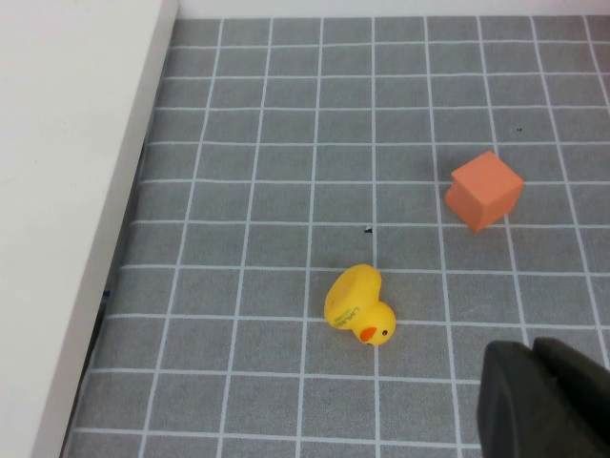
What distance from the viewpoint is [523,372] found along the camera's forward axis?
0.312 ft

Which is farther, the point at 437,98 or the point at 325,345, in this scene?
the point at 437,98

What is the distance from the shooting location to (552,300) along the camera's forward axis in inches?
15.86

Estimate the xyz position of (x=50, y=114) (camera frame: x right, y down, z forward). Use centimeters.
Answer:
(-21.2, -10.5, 49.2)

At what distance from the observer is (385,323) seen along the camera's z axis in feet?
1.235

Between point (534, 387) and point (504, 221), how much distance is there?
37.1cm

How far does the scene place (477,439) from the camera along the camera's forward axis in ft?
1.171

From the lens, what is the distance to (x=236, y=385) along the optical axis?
38.7cm

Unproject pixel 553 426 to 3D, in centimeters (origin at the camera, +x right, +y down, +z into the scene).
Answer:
(3.5, 2.6, 8.0)

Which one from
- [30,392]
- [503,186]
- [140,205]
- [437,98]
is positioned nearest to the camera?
[30,392]

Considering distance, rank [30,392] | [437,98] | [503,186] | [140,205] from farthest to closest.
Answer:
1. [437,98]
2. [140,205]
3. [503,186]
4. [30,392]

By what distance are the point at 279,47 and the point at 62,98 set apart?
0.208 meters

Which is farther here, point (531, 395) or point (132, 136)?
point (132, 136)

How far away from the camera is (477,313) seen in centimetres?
40.1

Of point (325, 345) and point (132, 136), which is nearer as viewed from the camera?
point (325, 345)

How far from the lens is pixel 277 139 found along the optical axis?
0.503 metres

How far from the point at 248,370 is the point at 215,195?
155 mm

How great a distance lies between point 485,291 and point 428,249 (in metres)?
0.051

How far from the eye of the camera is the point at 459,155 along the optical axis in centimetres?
47.7

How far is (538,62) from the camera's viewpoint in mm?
527

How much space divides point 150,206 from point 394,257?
20.2 centimetres

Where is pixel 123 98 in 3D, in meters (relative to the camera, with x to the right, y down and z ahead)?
(-0.151, -0.118, 0.492)

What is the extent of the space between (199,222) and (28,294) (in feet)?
0.437
